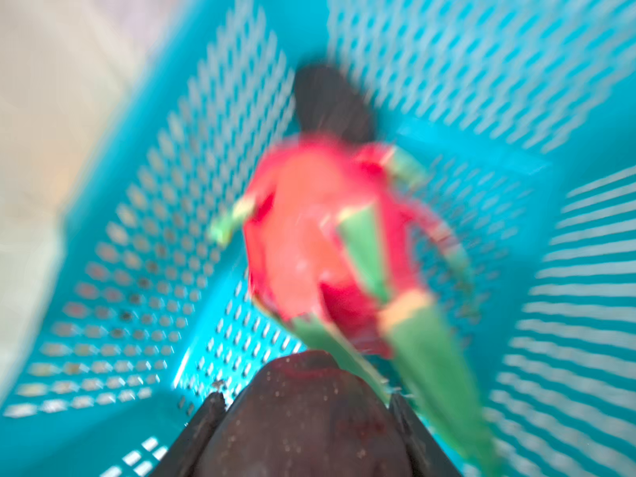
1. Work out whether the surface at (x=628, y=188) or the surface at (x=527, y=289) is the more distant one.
the surface at (x=527, y=289)
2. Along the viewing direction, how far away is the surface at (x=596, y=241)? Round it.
6 in
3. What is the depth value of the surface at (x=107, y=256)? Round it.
6 in
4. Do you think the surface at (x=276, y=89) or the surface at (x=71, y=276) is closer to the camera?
the surface at (x=71, y=276)
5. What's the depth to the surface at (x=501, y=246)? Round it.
7 in
